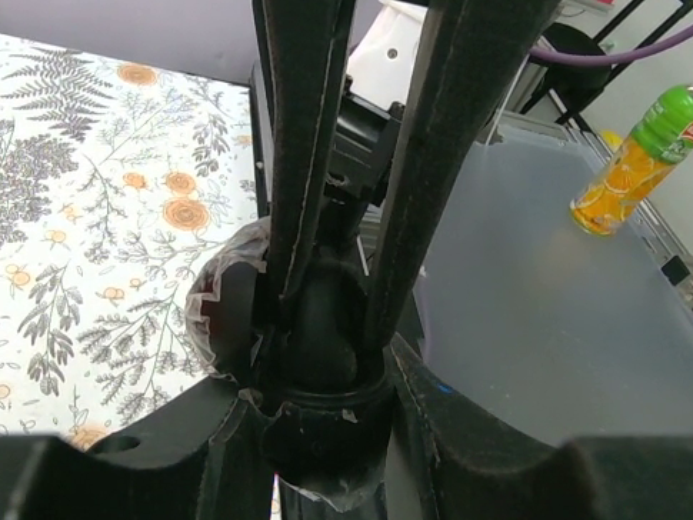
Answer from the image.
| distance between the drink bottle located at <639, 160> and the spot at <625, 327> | 7 in |
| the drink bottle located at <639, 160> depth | 25 in |
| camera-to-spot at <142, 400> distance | 14 in |
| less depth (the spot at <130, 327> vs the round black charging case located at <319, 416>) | the round black charging case located at <319, 416> |
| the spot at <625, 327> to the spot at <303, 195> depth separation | 20 in |
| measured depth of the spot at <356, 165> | 16 in |
